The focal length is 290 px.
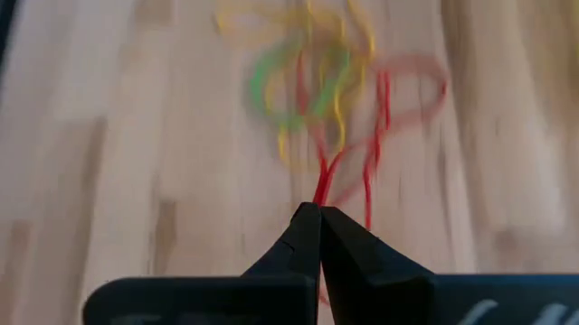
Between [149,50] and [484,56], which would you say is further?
[149,50]

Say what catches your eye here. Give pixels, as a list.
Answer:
- red band (378, 128)

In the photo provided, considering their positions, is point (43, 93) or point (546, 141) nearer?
point (546, 141)

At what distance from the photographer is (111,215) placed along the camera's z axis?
0.585ft

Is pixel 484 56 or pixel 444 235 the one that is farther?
pixel 484 56

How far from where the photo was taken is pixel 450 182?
0.155 meters

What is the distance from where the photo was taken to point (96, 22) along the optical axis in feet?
0.724

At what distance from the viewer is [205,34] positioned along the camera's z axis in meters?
0.202

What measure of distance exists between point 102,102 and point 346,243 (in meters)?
0.204

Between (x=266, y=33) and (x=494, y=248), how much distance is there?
0.182 metres

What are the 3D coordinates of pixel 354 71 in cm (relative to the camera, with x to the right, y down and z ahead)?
(3.6, -5.6, 17.8)

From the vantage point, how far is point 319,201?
162mm

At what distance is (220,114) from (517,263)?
0.180 metres

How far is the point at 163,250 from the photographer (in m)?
0.168

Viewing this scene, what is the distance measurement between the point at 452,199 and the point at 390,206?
3.2cm

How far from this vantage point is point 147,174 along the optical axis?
182 millimetres

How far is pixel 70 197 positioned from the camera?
186 millimetres

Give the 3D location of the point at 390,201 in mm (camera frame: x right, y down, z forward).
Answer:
(51, 21, 157)
